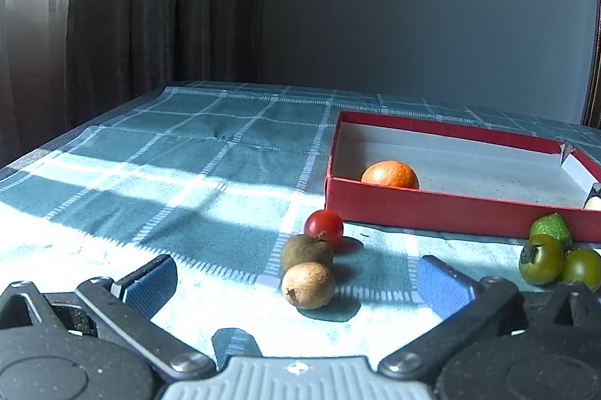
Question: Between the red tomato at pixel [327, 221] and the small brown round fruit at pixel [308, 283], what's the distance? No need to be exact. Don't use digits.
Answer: six centimetres

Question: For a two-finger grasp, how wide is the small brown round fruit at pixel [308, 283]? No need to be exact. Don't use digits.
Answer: three centimetres

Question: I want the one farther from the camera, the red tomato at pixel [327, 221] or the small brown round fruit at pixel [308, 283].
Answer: the red tomato

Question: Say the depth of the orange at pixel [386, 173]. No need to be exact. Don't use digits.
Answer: twenty-six centimetres

